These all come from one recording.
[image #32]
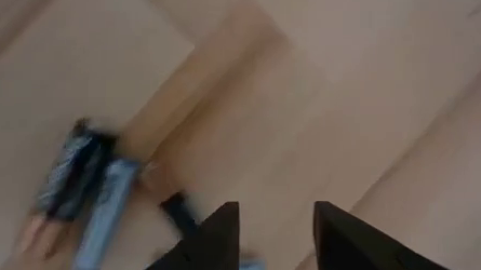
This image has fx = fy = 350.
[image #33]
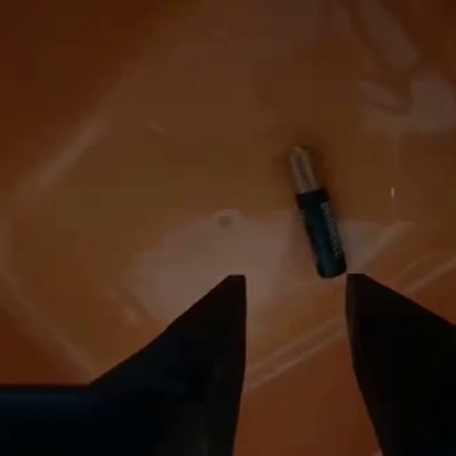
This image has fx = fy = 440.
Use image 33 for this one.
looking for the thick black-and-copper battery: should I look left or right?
right

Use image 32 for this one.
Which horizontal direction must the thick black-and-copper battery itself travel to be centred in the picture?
right

